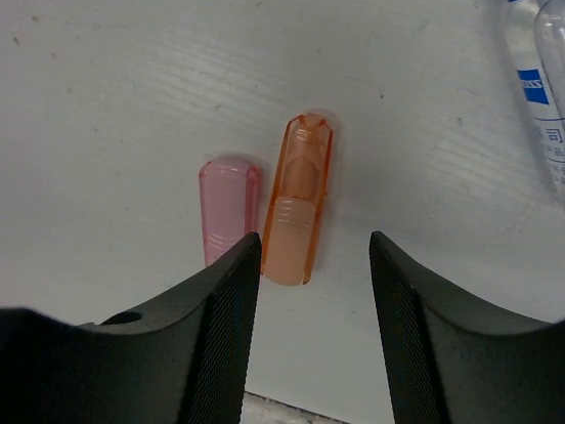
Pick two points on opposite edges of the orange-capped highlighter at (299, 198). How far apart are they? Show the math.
Physical size ~ 2.3 cm
Edges: (273, 194), (322, 203)
Size in the image = sqrt((322 - 273)**2 + (203 - 194)**2) = 50 px
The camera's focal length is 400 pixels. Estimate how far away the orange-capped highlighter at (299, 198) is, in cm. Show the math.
Distance = focal length * physical size / size in the image = 400 * 2.3 / 50 = 18.4 cm
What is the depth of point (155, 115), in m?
0.185
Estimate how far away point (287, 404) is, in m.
0.250
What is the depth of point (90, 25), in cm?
17.2
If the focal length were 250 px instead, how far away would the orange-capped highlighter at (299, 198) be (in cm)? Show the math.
Distance = focal length * physical size / size in the image = 250 * 2.3 / 50 = 11.5 cm
